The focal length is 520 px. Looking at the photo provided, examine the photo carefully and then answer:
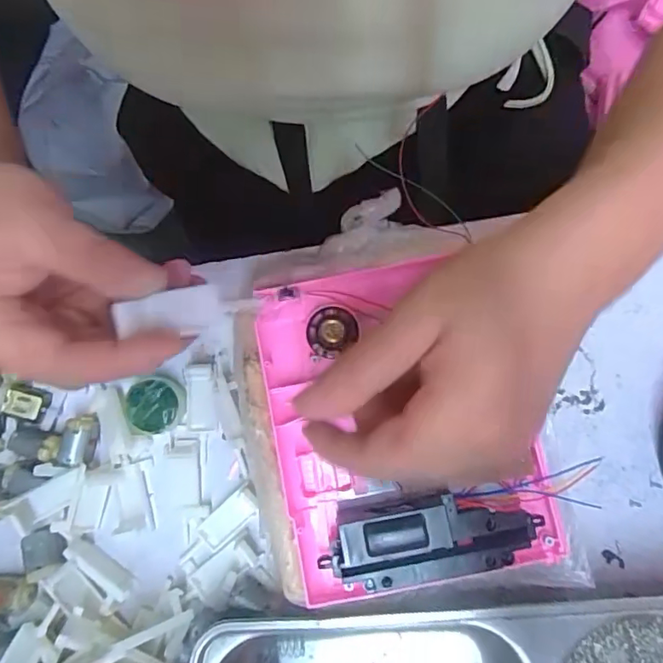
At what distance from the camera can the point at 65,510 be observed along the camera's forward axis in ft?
0.97

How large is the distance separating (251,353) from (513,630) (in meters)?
0.20

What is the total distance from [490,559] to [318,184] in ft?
0.88

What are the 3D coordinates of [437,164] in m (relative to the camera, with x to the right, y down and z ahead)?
(0.077, -0.122, 0.377)

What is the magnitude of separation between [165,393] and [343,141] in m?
0.21

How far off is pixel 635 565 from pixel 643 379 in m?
0.11

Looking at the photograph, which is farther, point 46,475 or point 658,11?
point 658,11

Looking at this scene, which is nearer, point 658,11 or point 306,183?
point 306,183

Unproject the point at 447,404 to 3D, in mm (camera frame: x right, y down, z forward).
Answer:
(40, 25, 181)

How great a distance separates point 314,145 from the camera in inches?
14.58

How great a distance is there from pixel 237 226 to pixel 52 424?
0.725ft

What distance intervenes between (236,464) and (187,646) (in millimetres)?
97

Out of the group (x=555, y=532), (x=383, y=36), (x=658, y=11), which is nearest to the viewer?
(x=383, y=36)

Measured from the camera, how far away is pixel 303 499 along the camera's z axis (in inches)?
10.81

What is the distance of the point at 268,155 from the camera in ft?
1.26

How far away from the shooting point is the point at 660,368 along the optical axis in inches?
12.45

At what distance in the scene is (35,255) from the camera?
7.90 inches

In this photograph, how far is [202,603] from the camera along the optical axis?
0.30m

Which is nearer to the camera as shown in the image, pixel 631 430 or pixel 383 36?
pixel 383 36

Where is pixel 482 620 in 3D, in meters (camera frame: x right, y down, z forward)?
(0.078, 0.150, 0.269)

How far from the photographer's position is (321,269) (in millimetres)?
290

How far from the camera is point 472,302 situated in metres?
0.19

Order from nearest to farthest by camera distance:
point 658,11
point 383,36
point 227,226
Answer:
1. point 383,36
2. point 227,226
3. point 658,11
